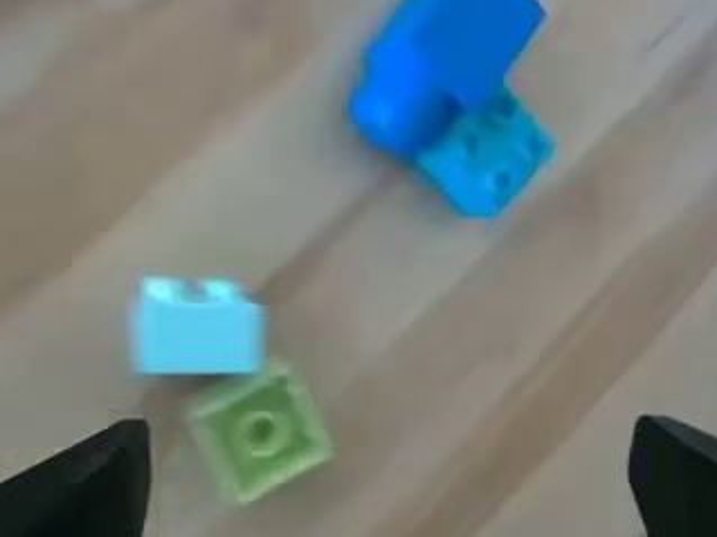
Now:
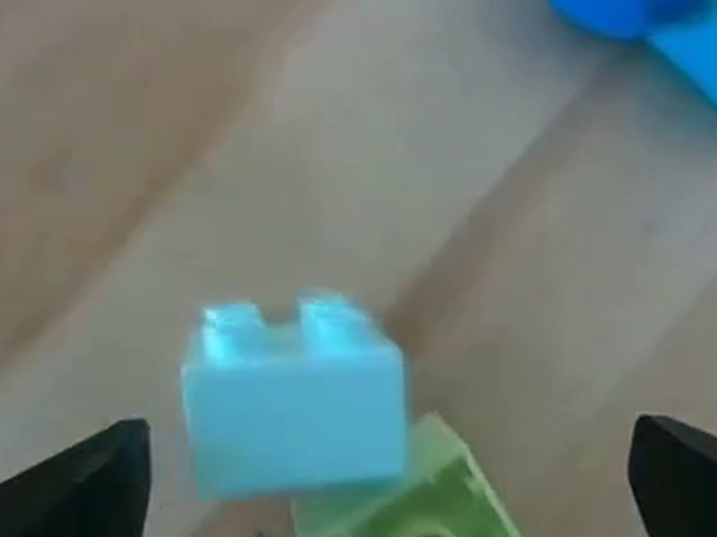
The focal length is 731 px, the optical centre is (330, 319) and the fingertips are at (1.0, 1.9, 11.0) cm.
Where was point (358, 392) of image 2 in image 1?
[237, 322]
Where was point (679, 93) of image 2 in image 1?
[430, 188]
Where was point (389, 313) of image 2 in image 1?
[257, 293]
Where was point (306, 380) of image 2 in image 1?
[210, 314]
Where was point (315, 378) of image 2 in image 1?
[215, 313]
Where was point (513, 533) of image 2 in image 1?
[315, 421]
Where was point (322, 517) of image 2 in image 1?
[208, 399]
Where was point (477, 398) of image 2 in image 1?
[303, 351]
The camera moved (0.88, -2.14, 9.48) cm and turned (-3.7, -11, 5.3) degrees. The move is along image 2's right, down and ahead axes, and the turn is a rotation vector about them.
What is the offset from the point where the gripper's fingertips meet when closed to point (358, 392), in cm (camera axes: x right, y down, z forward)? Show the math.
Same point in image 1: (237, 322)
Lens distortion: small
With the camera's turn undone = (237, 322) rotated by (3.7, 11, -5.3) degrees = (376, 277)
Shift in y = 277 - 392 = -115 px
Pixels from centre = 277 - 319 = -42 px
Depth = (focal length × move down - pixels from centre × move ahead) / shift = (731 × (-2.14) - (-42) × 9.48) / (-115) = (-1564.34 - (-398.16)) / (-115) = -1166.18 / (-115) = 10.1 cm
Right of the camera = (x - centre x) × depth / focal length = (358 - 330) × 10.1 / 731 = 0.4 cm
Down from the camera = (y - centre y) × depth / focal length = (392 - 319) × 10.1 / 731 = 1.0 cm
Offset = (right, down, depth) - fingertips = (0.4, 1.0, 10.1) - (1.0, 1.9, 11.0) = (-0.6, -0.9, -0.9) cm
Between the fingers? maybe
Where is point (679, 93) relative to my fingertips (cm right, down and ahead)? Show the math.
Same point in image 1: (430, 188)
Lens distortion: small
With the camera's turn undone = (430, 188) rotated by (3.7, 11, -5.3) degrees = (565, 115)
Shift in x = 565 - 679 = -114 px
Pixels from centre = 565 - 330 = 235 px
Depth = (focal length × move right - pixels from centre × move ahead) / shift = (731 × 0.88 - 235 × 9.48) / (-114) = (643.28 - 2227.8) / (-114) = -1584.52 / (-114) = 13.9 cm
Right of the camera = (x - centre x) × depth / focal length = (679 - 330) × 13.9 / 731 = 6.6 cm
Down from the camera = (y - centre y) × depth / focal length = (93 - 319) × 13.9 / 731 = -4.3 cm
Offset = (right, down, depth) - fingertips = (6.6, -4.3, 13.9) - (1.0, 1.9, 11.0) = (5.6, -6.2, 2.9) cm
Between the fingers? no
